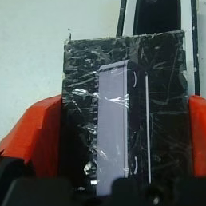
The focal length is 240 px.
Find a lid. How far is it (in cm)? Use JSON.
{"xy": [126, 112], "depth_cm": 10.7}
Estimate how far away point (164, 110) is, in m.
0.108
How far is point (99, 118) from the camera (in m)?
0.110
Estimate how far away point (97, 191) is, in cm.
10.0
